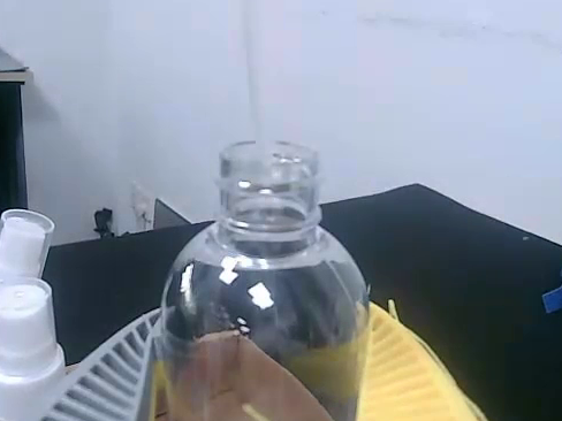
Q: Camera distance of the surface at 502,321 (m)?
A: About 0.482 meters.
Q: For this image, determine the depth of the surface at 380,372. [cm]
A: The camera is 10.2 centimeters from the surface at 380,372.
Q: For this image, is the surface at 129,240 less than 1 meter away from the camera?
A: Yes.
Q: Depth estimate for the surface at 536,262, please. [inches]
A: Maybe 24.3 inches.
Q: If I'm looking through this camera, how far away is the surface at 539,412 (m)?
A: Somewhere near 0.371 meters.
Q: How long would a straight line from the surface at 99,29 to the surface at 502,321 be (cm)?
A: ~143.1 centimeters
